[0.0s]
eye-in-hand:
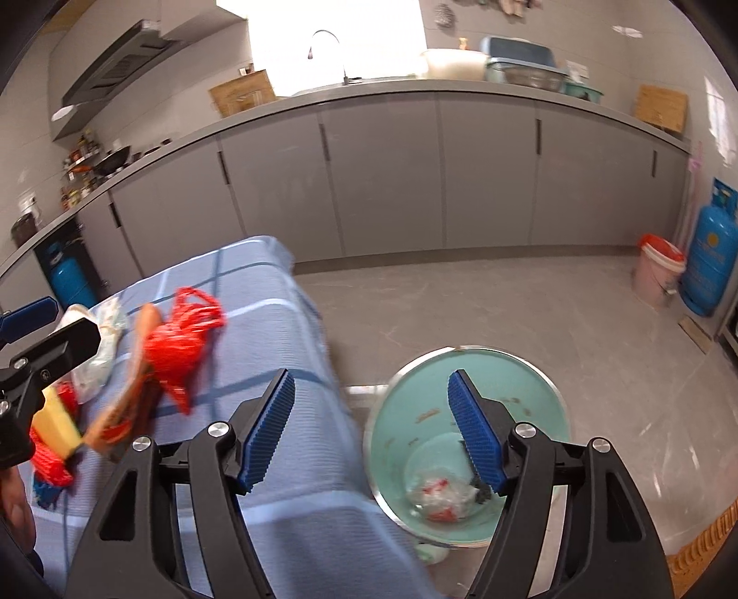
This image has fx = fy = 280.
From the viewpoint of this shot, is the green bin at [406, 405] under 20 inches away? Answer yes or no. Yes.
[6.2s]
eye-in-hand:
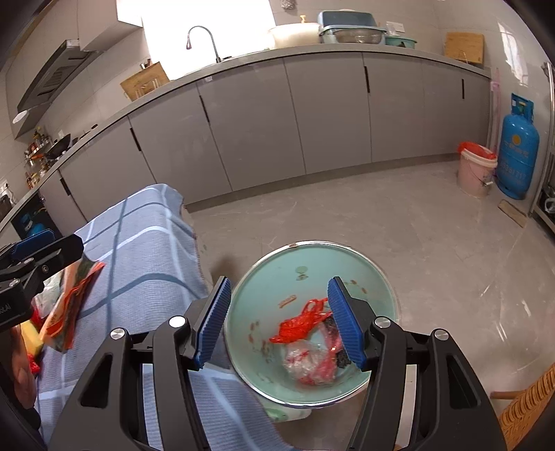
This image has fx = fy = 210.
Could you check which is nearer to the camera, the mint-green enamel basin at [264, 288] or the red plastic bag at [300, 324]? The mint-green enamel basin.
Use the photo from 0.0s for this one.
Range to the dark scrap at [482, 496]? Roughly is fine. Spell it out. Thirteen inches.
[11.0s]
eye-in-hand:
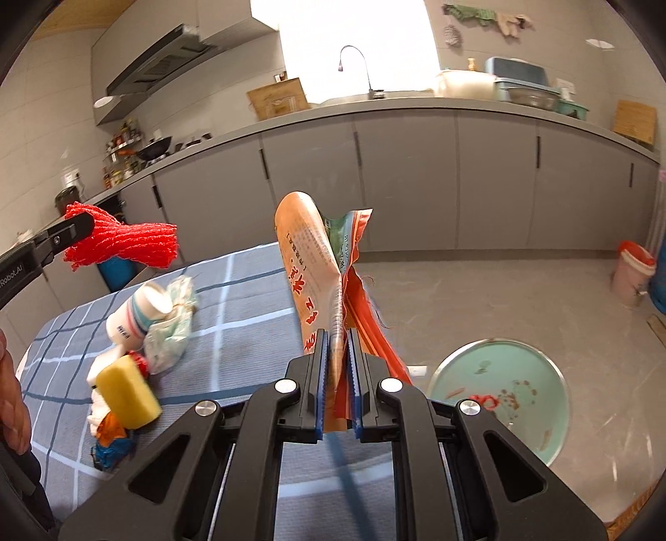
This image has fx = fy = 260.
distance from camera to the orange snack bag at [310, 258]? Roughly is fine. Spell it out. Six inches.
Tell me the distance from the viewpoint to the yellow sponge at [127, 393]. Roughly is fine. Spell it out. Seven inches.
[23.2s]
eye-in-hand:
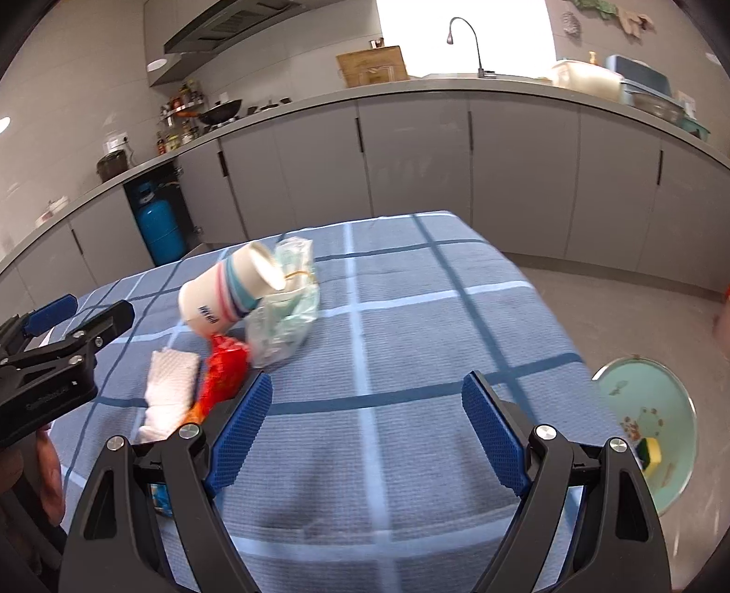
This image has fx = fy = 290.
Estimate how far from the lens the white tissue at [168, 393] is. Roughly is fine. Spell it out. Seven inches.
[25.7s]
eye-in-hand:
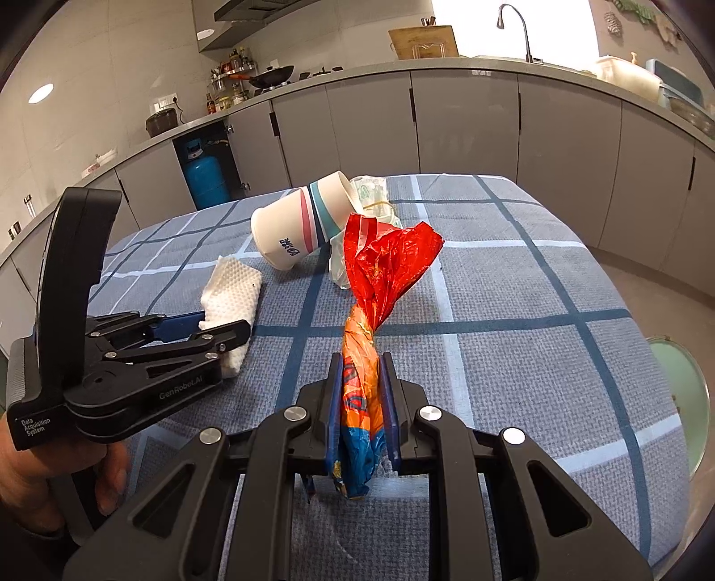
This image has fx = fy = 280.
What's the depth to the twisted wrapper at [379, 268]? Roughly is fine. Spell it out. Six inches.
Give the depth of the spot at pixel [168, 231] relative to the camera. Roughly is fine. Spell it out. Eighteen inches.
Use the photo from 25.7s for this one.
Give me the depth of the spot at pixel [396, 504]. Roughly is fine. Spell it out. Four inches.
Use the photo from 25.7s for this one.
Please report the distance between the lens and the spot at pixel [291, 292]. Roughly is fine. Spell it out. Nine inches.
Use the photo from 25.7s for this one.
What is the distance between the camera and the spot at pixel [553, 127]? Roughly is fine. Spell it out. Twenty-seven inches.
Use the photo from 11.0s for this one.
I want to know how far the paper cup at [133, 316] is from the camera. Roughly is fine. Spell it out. Ten inches.
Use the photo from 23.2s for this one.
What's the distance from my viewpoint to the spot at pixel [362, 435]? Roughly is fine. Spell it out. Seven inches.
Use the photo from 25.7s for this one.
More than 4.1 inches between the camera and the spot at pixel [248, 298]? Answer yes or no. Yes.
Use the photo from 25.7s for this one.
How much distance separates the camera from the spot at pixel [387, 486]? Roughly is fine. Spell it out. Four inches.
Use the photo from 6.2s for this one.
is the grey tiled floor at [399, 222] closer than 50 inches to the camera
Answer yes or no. Yes.
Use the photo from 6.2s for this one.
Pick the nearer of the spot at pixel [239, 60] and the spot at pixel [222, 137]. The spot at pixel [239, 60].
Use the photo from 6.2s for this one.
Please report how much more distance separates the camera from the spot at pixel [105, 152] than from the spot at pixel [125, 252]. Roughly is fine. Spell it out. Twenty-seven inches.
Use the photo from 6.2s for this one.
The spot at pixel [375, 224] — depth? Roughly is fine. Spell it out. Thirty-five inches.
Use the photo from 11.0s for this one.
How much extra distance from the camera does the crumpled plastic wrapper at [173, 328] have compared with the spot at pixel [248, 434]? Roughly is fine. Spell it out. Eight inches.
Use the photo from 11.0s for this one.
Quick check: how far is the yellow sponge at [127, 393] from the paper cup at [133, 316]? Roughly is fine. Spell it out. Four inches.
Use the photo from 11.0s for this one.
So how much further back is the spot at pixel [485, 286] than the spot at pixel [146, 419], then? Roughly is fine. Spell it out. Thirty-three inches.
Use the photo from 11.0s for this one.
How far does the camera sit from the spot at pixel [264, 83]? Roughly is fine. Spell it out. Fifty-two inches.
